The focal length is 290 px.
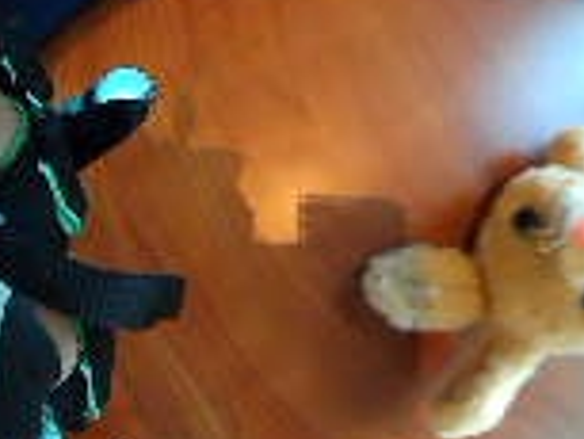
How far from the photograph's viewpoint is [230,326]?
0.13 metres

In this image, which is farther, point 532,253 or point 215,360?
point 215,360

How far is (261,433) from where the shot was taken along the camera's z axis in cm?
12.6

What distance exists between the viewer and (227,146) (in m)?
0.13

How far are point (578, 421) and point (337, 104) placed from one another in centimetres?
26.1

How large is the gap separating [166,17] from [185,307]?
0.15 meters

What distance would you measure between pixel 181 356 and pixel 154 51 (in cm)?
14.7

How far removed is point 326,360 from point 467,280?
0.07m

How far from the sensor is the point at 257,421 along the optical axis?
0.414 ft

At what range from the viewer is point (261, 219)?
0.13 m

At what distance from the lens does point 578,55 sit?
10.9 centimetres

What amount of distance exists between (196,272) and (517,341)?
133 millimetres

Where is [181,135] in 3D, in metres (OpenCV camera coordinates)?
(-0.052, -0.037, 0.131)

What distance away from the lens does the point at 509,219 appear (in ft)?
0.28

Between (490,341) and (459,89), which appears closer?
(490,341)

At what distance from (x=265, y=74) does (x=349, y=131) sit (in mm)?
48

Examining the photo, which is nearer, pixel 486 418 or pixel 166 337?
pixel 486 418

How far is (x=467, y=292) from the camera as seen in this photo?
0.09 meters

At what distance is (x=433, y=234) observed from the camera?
0.12 metres

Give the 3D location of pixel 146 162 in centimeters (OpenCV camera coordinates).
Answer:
(-6.9, -2.5, 13.3)

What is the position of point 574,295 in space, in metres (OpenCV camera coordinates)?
(0.086, 0.027, 0.060)
